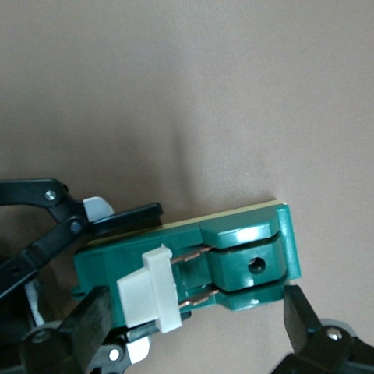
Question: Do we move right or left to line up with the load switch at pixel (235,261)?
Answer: right

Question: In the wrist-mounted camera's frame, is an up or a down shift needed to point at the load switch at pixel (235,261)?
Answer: up

